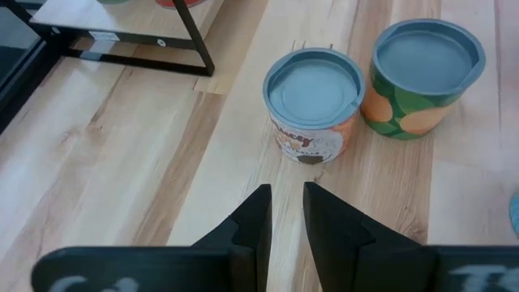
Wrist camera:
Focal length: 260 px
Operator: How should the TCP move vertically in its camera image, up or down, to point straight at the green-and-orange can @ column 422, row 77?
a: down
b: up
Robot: b: up
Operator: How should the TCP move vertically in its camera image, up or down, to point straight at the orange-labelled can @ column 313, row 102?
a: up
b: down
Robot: a: up
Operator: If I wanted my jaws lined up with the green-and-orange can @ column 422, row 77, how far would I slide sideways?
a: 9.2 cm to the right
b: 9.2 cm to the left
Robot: a: 9.2 cm to the right
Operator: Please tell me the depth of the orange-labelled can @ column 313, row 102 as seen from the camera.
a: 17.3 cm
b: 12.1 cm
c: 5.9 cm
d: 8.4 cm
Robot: a: 17.3 cm
